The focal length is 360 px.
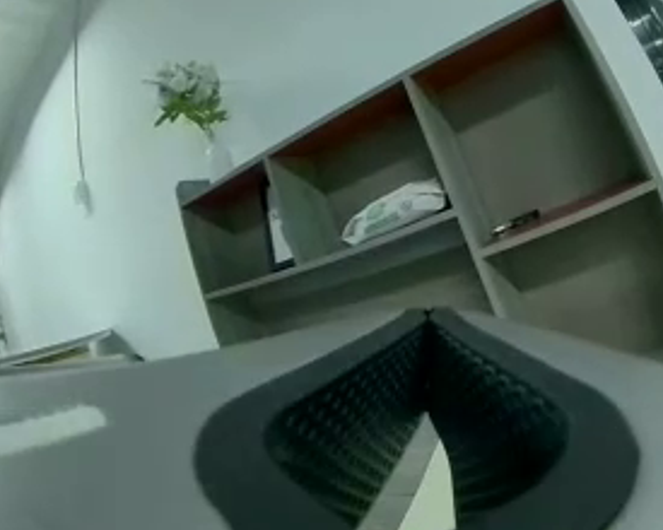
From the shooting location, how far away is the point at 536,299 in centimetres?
56.0

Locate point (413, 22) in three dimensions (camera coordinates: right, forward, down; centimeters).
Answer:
(13.8, 56.2, -44.5)

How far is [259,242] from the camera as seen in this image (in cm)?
88.6

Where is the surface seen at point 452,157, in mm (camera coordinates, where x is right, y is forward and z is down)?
(178, 507, -155)

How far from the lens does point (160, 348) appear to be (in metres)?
1.39

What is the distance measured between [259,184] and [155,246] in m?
0.63

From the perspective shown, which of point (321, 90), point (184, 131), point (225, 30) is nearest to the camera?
point (321, 90)

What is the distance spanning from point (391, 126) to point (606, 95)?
0.38 meters

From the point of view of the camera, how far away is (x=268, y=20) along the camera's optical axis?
77.4cm

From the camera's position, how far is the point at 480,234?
49.8 cm

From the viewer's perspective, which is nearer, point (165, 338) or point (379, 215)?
point (379, 215)

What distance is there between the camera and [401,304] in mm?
717

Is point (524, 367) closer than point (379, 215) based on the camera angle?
Yes

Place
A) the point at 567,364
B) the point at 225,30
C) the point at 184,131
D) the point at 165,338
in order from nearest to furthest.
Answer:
the point at 567,364
the point at 225,30
the point at 184,131
the point at 165,338

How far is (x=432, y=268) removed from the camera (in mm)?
659

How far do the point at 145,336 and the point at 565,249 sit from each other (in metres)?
1.45

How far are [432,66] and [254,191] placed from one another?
21.03 inches

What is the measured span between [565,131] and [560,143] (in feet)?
0.07

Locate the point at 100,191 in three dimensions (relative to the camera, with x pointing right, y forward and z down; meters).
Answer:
(-1.000, 1.511, -0.247)

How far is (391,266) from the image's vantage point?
705 millimetres

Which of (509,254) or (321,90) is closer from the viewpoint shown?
(509,254)

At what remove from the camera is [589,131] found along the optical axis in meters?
0.44

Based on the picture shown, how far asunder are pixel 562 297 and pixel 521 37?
429 millimetres
